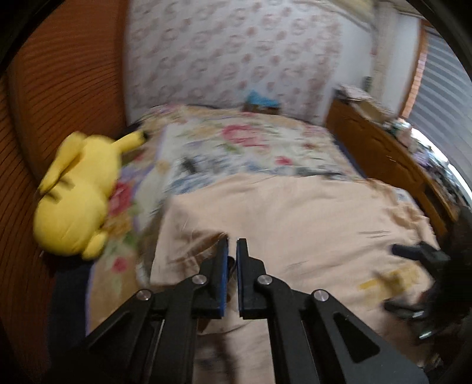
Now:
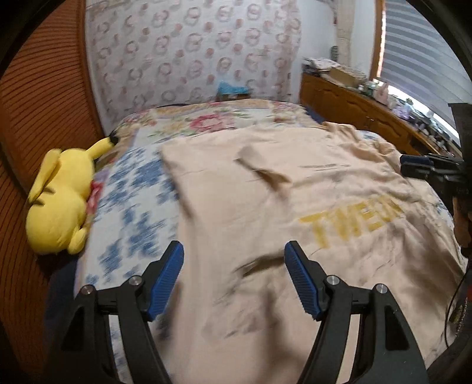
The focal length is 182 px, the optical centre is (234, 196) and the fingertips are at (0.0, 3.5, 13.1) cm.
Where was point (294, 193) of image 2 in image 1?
[351, 261]
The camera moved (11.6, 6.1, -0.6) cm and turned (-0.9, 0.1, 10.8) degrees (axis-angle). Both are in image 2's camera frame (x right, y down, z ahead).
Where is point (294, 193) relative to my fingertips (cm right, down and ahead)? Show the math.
Same point in image 1: (351, 261)
Lens distortion: too large to triangulate
Depth by eye ~ 22.0 cm
Right of the camera ~ 7.6 cm
Down from the camera ~ -0.4 cm
Offset = (right, down, depth) - fingertips = (7.6, -0.4, 22.0) - (0.0, 3.5, 13.1) = (7.6, -3.9, 8.9) cm
Between the fingers? no
